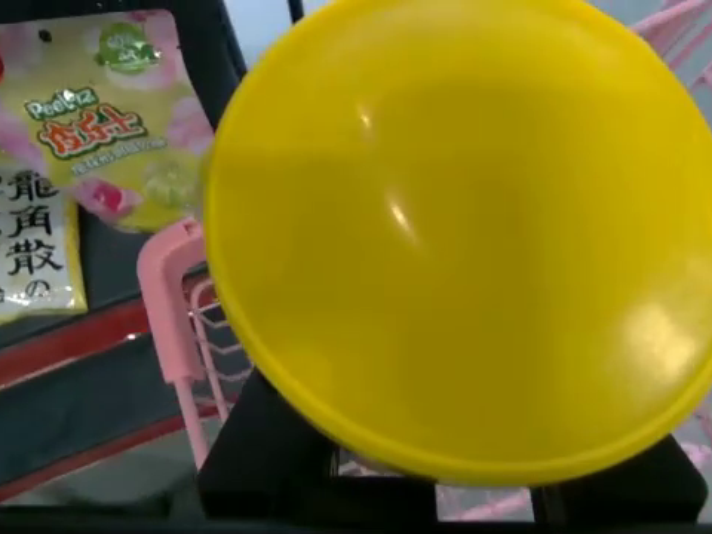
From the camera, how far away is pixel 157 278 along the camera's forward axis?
25.7 cm

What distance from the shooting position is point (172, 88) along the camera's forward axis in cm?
36.6

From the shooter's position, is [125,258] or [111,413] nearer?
[125,258]

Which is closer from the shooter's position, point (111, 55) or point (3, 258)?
point (111, 55)

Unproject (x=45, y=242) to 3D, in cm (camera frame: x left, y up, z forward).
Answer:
(29.0, 2.3, 47.6)

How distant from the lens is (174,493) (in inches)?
35.02

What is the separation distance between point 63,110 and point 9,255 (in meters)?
0.18

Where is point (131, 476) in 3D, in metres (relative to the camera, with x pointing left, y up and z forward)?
(0.399, -0.377, 0.897)

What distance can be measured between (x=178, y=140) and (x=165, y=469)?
2.314 feet

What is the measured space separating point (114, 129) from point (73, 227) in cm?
14.5

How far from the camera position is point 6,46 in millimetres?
349

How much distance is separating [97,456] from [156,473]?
0.12 metres

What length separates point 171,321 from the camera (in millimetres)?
251

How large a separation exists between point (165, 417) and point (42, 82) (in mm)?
603

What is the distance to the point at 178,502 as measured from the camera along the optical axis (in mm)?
888

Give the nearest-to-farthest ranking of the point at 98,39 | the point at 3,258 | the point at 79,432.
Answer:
the point at 98,39, the point at 3,258, the point at 79,432

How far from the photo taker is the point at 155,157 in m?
0.42

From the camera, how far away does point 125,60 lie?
1.161 ft

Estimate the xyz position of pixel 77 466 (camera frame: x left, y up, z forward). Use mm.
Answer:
(448, -324, 817)

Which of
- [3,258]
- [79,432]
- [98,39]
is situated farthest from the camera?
[79,432]

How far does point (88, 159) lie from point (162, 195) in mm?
64

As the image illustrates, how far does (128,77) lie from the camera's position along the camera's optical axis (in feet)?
1.18

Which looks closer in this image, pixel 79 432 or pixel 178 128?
pixel 178 128
